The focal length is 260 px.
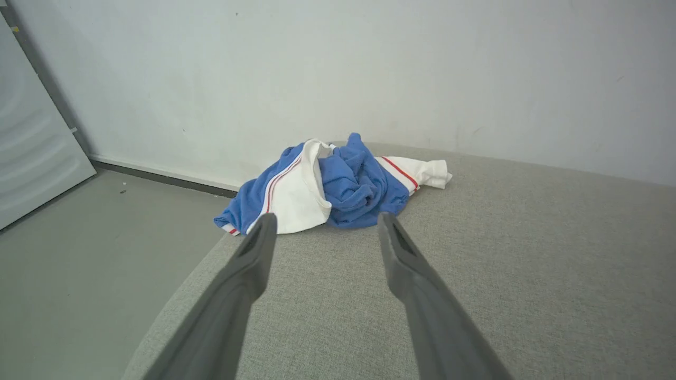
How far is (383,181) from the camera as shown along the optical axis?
0.339m

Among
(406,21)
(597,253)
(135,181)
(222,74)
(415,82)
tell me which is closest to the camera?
(597,253)

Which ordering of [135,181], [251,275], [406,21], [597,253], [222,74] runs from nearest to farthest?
[251,275] < [597,253] < [406,21] < [222,74] < [135,181]

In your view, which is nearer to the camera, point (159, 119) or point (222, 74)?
point (222, 74)

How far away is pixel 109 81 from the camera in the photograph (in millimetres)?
870

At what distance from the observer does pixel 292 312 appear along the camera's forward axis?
0.789ft

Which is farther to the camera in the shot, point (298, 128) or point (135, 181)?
point (135, 181)

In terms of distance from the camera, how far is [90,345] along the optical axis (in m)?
0.578

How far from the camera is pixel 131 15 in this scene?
0.688 meters

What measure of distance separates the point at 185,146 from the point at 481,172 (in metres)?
0.951

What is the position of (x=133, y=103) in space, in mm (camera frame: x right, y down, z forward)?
(-706, -277, 899)

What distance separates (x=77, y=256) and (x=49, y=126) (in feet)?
1.843

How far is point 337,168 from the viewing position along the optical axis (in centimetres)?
30.4

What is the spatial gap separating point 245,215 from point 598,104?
64.7 centimetres

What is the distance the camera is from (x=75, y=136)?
1106 millimetres

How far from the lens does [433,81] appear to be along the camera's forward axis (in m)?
0.545

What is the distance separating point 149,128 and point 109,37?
306 millimetres

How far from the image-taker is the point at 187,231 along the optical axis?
88.5cm

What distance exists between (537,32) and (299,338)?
59.1 centimetres

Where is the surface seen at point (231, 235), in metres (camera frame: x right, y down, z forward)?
(-0.138, 0.070, 0.349)

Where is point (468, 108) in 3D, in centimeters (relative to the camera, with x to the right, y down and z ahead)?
(28.1, -15.8, 55.2)

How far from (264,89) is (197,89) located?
9.14 inches

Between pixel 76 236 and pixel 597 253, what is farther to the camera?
pixel 76 236
